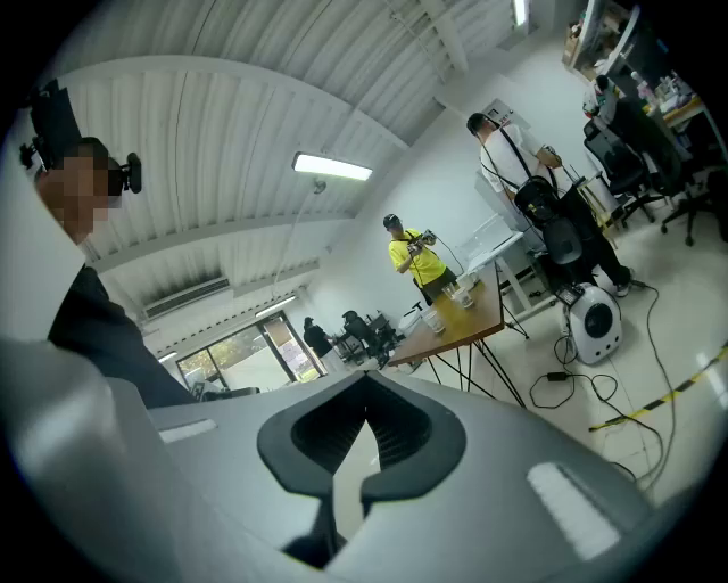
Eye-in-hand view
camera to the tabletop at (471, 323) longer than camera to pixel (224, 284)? No
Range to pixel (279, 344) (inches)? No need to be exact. About 175in
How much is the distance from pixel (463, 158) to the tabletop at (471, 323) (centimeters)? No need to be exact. About 259cm
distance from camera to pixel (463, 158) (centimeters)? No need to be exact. About 194cm
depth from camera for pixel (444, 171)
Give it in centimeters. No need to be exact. About 217cm
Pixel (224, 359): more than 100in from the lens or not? Yes
